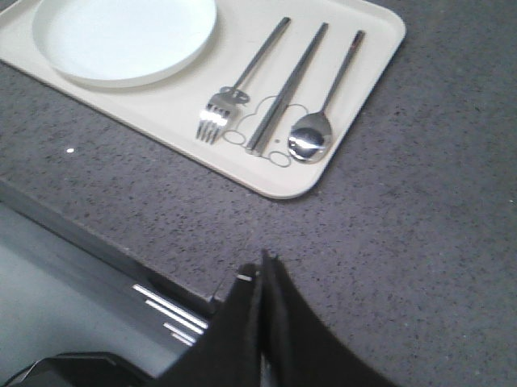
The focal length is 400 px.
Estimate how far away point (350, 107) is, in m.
0.376
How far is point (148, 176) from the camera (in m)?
0.335
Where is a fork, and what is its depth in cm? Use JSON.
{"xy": [221, 108], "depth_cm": 36.3}
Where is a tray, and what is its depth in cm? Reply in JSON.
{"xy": [162, 109], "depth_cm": 37.1}
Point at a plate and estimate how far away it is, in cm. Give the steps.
Position in the image: (105, 43)
Edges: (35, 43), (205, 43)
Span in pixels = 205 - 35 = 170 px
Actual span: about 17.1 cm
Depth = focal length * actual span / span in pixels = 400 * 17.1 / 170 = 40.2 cm
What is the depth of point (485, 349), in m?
0.271
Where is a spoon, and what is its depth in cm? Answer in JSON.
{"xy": [309, 140], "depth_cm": 35.1}
